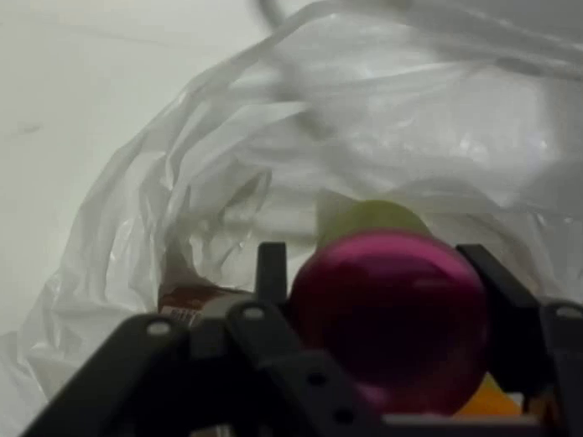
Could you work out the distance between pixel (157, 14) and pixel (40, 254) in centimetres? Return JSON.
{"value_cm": 12.1}
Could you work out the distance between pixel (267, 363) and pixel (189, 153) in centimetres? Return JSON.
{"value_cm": 10.8}
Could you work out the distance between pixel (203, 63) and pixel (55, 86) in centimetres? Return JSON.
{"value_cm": 6.1}
